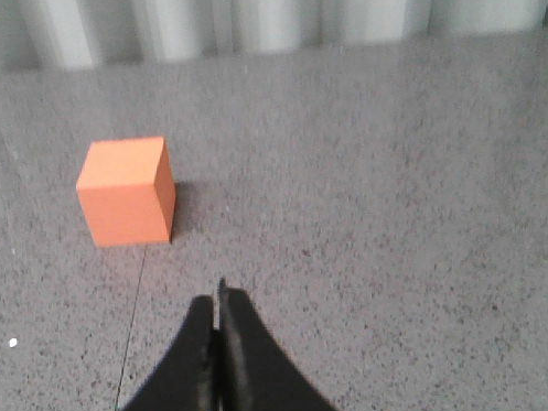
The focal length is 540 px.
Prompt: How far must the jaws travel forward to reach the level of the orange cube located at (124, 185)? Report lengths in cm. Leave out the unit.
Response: 27.0

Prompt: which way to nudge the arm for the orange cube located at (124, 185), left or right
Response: left

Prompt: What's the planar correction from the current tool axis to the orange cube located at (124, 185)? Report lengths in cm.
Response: left 6.8, then down 6.8

